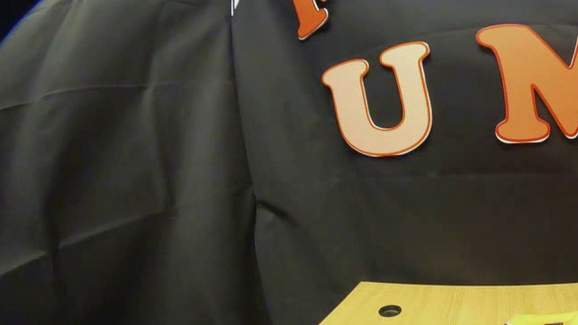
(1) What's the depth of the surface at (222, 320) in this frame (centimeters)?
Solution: around 68.6 centimeters
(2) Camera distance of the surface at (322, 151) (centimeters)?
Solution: around 82.7 centimeters
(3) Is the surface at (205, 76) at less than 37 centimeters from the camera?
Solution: no
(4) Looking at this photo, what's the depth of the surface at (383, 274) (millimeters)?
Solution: around 752 millimeters
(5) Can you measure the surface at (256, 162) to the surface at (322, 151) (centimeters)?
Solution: around 21.9 centimeters
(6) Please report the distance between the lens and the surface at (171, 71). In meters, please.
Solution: around 0.807 meters
